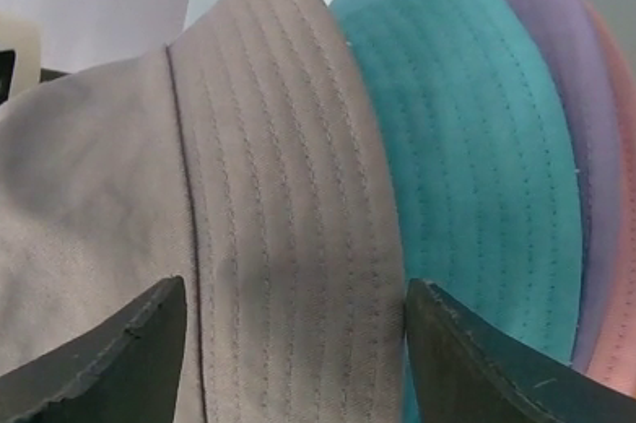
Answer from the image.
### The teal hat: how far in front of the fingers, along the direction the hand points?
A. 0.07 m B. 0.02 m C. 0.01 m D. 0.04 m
A

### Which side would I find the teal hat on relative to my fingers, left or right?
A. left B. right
B

